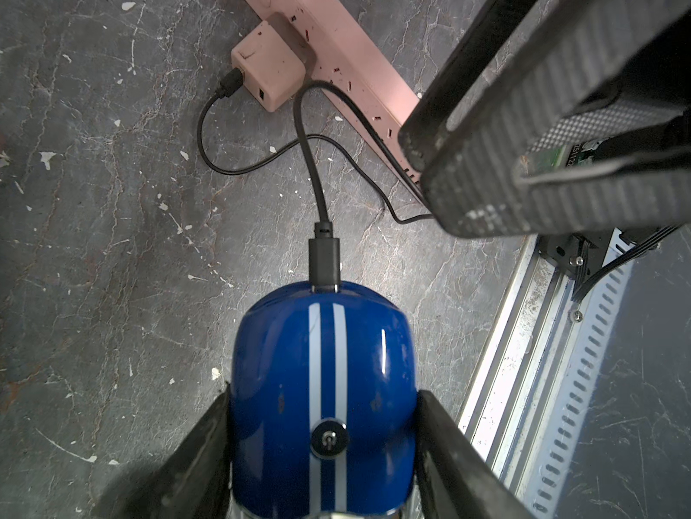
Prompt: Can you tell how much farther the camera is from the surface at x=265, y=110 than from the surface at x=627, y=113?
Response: About 0.126 m

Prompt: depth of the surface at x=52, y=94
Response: About 0.167 m

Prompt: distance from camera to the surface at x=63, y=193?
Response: About 0.169 m

